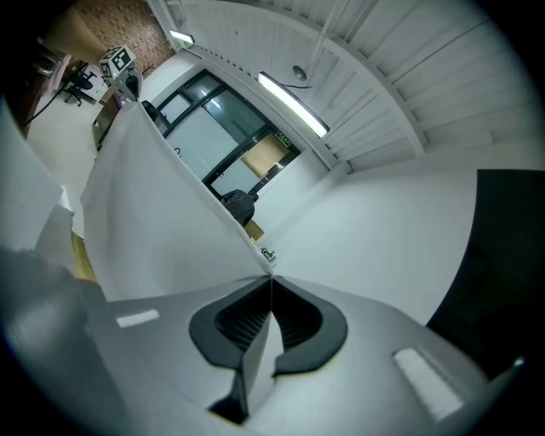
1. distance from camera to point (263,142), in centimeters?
245.1cm
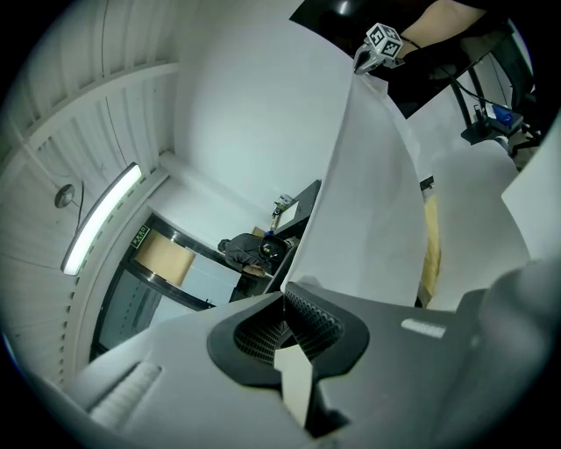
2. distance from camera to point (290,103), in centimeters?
86.7cm
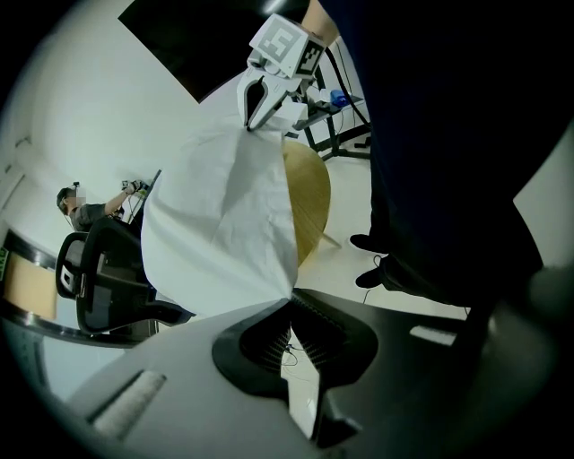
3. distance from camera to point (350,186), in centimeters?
105.7cm
